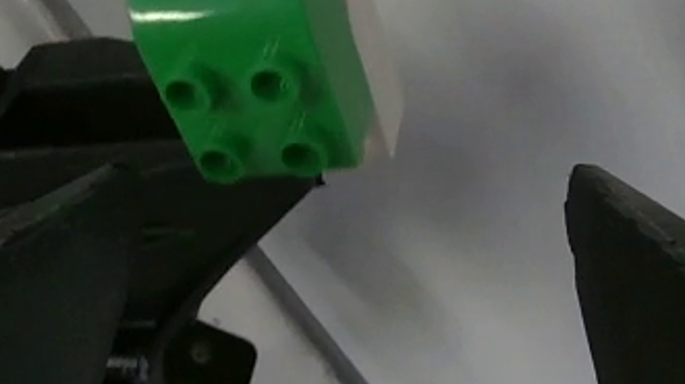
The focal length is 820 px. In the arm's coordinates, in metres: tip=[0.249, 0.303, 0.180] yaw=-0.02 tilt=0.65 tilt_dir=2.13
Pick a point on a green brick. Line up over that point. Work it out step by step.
Green brick: pixel (235, 1)
Spot straight below the gripper: (378, 154)
Offset right in the image ≈ -0.015 m
Offset up in the image ≈ 0.036 m
Image right, in the arm's axes = (cos(yaw), sin(yaw)) = (cos(-0.02), sin(-0.02)) = (1.000, -0.020)
Image up, in the arm's axes = (-sin(yaw), cos(yaw)) = (0.020, 1.000)
Move = offset right × image right + offset up × image up = -0.015 × (1.000, -0.020) + 0.036 × (0.020, 1.000) = (-0.014, 0.036) m
Target = tip + move = (0.249, 0.303) + (-0.014, 0.036) = (0.235, 0.339) m
Length of the move = √((-0.014)² + 0.036²) = 0.039 m
Lined up before the move (within 0.02 m)? 0.039 ≥ 0.02, so no
